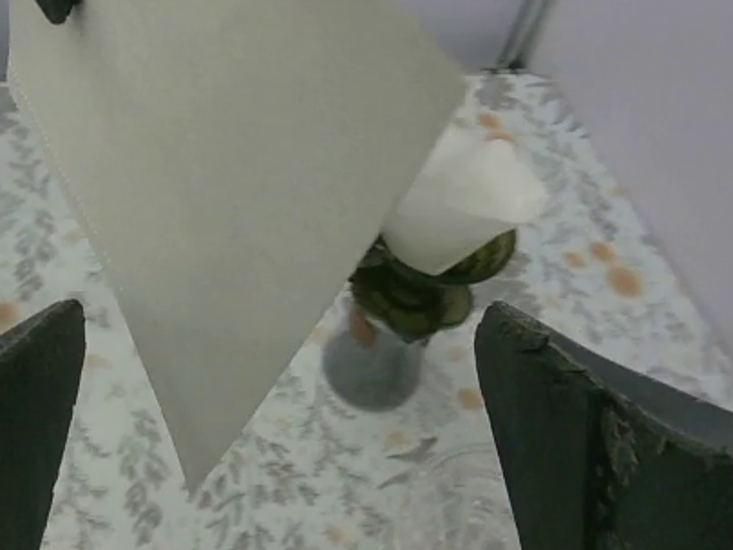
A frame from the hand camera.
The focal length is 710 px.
Q1. Taking 0.14 metres as the threshold, is the point at 665,409 beyond it from the camera?
A1. no

Q2. The point at 380,277 closer than the point at 89,174?
A2. no

Q3. Estimate the camera's range to the point at 196,265. Answer in m. Tell me briefly.
A3. 0.111 metres, roughly.

